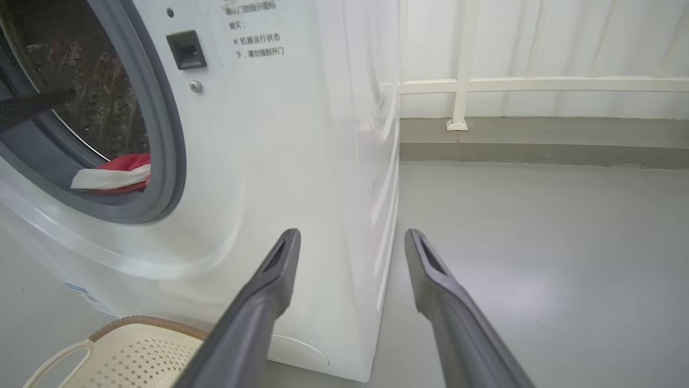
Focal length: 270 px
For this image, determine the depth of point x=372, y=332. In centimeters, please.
Approximately 38.4 centimeters
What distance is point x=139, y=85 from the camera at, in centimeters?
Approximately 18.5 centimeters
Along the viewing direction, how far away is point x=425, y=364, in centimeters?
Approximately 41.6 centimeters
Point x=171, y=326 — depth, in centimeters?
Approximately 37.1 centimeters
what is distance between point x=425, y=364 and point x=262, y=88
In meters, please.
Approximately 0.460 meters
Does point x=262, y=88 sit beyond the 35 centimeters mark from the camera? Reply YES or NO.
NO
